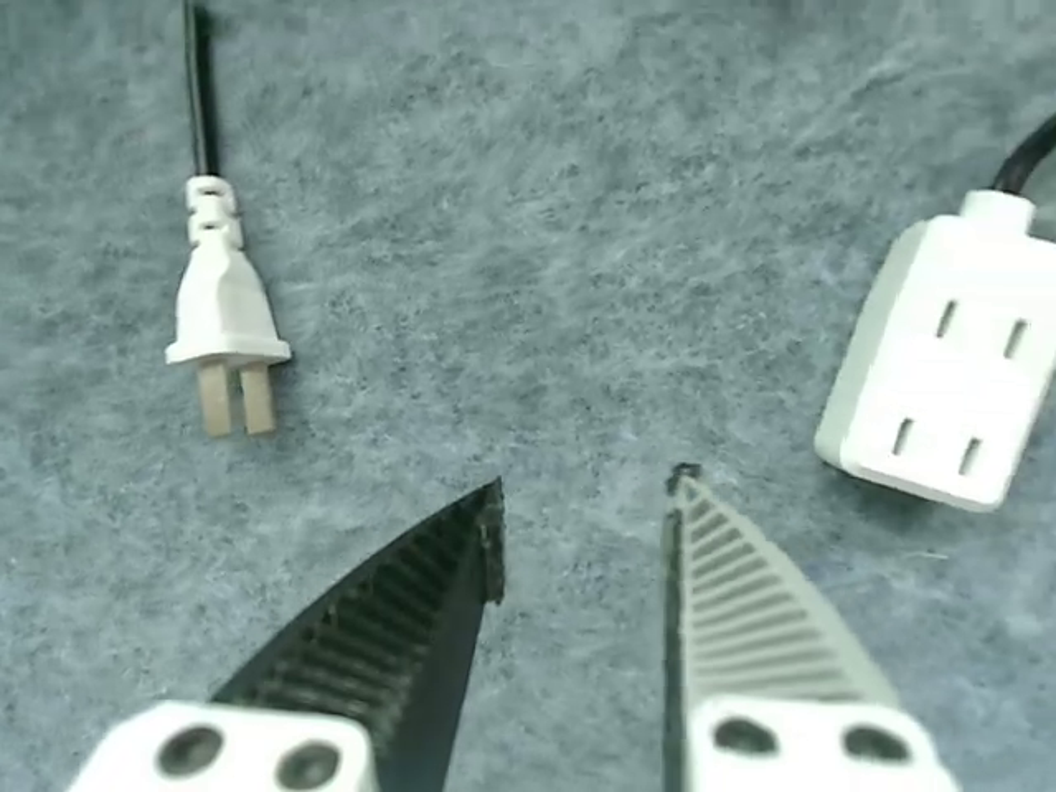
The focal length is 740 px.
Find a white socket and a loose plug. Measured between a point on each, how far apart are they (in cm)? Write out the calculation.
White socket: at (949, 372), depth ≈ 12.9 cm
Loose plug: at (223, 315), depth ≈ 14.4 cm
Offset in the image plane ≈ 13.2 cm
Depth offset = 14.4 − 12.9 = 1.5 cm
Straight-line distance = √(offset in the image plane² + depth offset²) = √(13.2² + 1.5²) = 13.3 cm
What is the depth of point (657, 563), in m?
0.158
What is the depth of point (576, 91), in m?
0.150
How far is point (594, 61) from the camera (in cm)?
14.9
